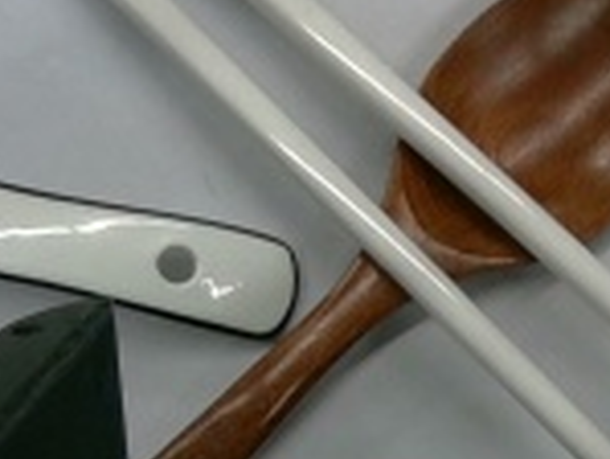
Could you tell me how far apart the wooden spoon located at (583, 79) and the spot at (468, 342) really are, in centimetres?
4.7 centimetres
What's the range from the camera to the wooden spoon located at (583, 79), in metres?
0.145 metres
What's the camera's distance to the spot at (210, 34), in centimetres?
16.0 centimetres
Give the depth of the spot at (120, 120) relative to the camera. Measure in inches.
6.2 inches
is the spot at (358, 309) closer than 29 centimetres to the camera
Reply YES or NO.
YES
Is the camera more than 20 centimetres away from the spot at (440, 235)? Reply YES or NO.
NO
